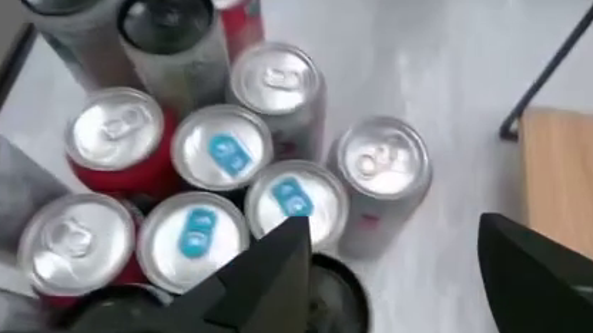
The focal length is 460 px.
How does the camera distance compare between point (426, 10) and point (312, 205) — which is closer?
point (312, 205)

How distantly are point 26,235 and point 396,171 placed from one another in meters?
0.199

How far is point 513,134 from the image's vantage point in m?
0.406

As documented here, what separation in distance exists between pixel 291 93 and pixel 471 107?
0.727 ft

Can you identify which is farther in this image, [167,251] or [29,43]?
[29,43]

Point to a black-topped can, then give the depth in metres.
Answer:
(324, 315), 0.208 metres

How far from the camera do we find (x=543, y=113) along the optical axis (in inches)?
15.06

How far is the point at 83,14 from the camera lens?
0.270 meters

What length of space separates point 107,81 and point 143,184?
91 mm

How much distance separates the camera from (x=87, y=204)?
256 millimetres

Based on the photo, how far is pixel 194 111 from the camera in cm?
29.8

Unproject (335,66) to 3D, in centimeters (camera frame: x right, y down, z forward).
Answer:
(3.9, -9.7, 44.4)

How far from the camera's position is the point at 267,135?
0.855 ft

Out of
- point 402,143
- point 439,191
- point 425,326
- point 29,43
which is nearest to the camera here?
point 402,143

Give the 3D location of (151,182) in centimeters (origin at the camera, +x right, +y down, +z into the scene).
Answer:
(-8.0, 0.9, 26.8)

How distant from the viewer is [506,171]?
398mm

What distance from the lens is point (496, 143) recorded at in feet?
1.345

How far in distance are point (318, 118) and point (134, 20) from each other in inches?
4.72
